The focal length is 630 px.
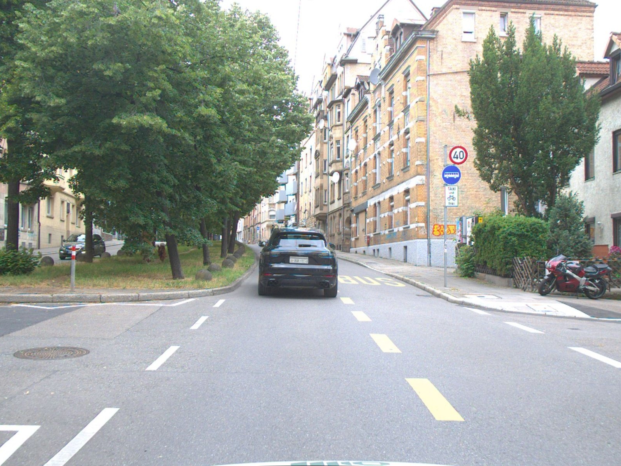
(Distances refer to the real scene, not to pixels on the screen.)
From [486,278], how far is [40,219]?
126 ft

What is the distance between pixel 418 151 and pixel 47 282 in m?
22.1

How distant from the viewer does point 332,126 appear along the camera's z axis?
5805 cm

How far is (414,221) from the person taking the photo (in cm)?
3423

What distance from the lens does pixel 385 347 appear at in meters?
8.51

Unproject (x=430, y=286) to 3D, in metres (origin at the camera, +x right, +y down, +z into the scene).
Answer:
(3.78, 1.60, 19.78)

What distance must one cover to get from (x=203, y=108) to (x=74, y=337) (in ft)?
27.1

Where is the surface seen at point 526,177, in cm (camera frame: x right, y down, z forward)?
(784, -193, 2280)

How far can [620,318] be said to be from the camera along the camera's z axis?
14237 mm

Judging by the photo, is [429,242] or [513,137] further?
[429,242]

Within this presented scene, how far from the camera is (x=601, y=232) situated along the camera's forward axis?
25.1 m

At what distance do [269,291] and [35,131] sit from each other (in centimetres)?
733

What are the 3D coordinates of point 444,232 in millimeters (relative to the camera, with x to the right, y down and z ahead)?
(7119, -22, 33433)

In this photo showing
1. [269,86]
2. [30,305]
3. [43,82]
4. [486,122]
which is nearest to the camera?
[30,305]

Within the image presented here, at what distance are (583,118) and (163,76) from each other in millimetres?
14125

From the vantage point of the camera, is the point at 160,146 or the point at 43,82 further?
the point at 160,146

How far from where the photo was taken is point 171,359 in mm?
7601

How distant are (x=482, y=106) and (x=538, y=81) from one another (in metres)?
2.13

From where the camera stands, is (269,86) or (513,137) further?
(513,137)

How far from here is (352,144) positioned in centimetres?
5037

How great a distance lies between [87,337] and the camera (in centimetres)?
886

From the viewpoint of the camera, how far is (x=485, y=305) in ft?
50.5

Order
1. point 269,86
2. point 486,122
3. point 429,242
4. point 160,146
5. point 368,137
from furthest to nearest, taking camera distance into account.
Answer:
point 368,137 > point 429,242 > point 486,122 > point 269,86 > point 160,146
